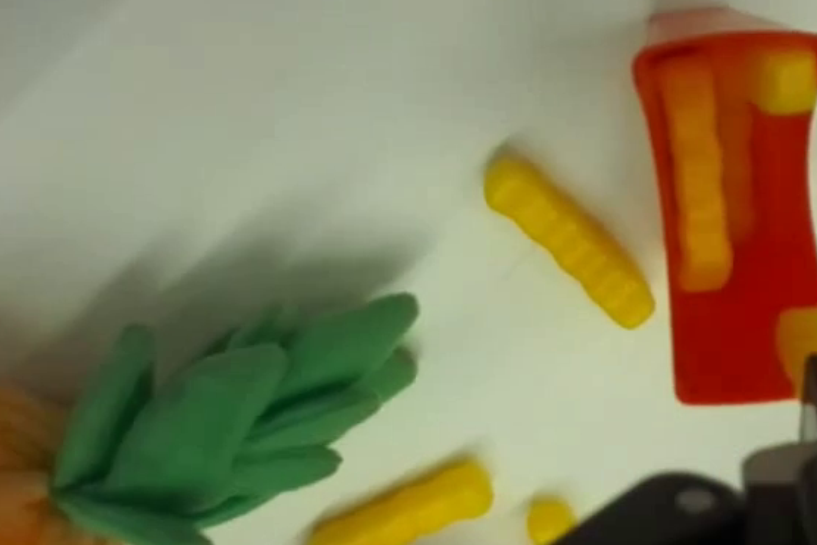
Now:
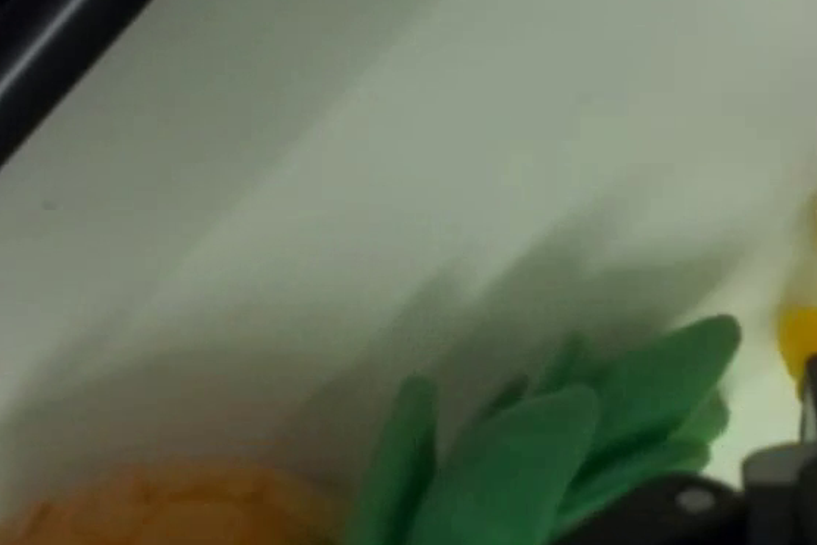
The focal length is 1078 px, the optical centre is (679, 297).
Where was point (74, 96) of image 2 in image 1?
out of view
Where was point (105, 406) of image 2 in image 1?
out of view
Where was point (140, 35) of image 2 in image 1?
out of view
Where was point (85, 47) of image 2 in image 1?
out of view
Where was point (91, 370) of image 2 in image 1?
out of view
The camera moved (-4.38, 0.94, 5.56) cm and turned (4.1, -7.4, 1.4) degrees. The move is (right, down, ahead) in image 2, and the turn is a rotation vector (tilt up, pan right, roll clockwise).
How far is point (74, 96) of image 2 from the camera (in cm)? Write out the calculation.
Match in image 1: out of view, so can't triangulate
Depth ≈ 20.5 cm
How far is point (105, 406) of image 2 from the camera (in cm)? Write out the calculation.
Match in image 1: out of view, so can't triangulate
Depth ≈ 22.5 cm
